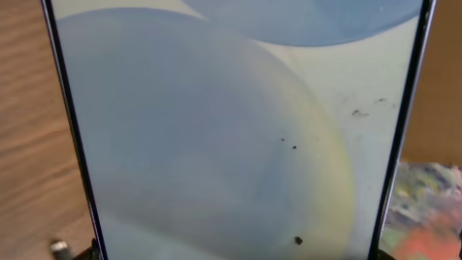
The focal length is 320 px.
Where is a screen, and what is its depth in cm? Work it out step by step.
Location: (240, 150)
Edge pixels: (76, 150), (401, 150)
Size in the image = 401 - 76 = 325 px
True size ≈ 7.6 cm
Depth = focal length · true size / size in the image = 320 · 7.6 / 325 = 7.5 cm
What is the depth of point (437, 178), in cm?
90.1
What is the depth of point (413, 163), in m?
0.93
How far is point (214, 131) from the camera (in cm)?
7.2
